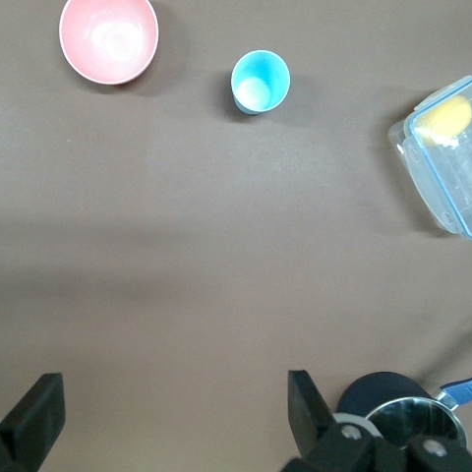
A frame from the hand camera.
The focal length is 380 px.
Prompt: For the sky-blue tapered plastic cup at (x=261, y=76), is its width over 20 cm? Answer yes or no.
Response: no

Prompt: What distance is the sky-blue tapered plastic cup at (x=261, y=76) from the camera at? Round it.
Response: 56 cm, roughly.

